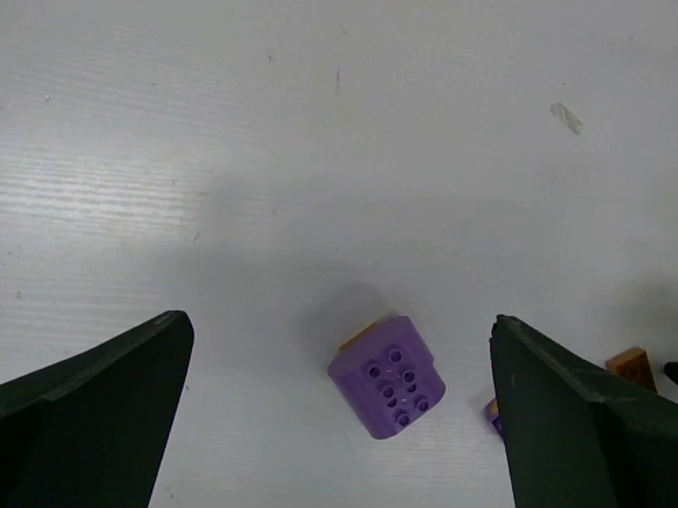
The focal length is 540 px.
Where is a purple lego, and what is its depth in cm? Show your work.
Pixel: (388, 380)
Endpoints: (361, 334), (418, 417)
Size in the image = √((418 - 361)² + (417 - 334)²) = 101 px
True size ≈ 6.7 cm
Depth = focal length · true size / size in the image = 540 · 6.7 / 101 = 35.8 cm
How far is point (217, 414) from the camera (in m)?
0.348
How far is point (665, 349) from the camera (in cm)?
43.8
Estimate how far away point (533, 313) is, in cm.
40.2
